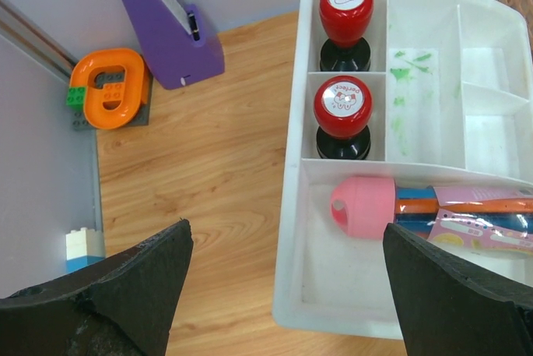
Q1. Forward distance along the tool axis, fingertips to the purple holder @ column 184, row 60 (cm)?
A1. roughly 38.4 cm

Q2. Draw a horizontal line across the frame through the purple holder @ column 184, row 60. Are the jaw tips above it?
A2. no

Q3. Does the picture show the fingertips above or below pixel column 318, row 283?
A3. above

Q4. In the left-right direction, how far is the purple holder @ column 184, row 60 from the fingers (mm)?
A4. left by 158 mm

